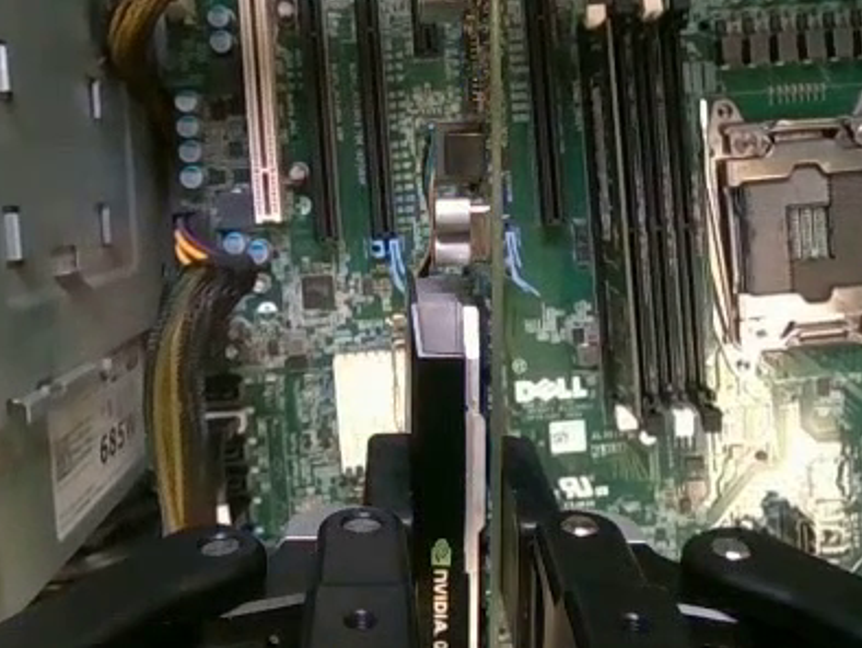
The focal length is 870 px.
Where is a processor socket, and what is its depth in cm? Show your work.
Location: (810, 193)
Edges: (806, 118), (819, 343)
Span in the image = √((819 − 806)² + (343 − 118)²) = 225 px
Real span ≈ 8.3 cm
Depth = focal length × real span ÷ span in the image = 870 × 8.3 ÷ 225 = 32.1 cm
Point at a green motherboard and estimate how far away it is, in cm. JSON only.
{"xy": [839, 449], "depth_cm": 31.7}
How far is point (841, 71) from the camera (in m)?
0.317
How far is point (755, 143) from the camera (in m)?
0.313
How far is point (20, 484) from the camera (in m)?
0.196
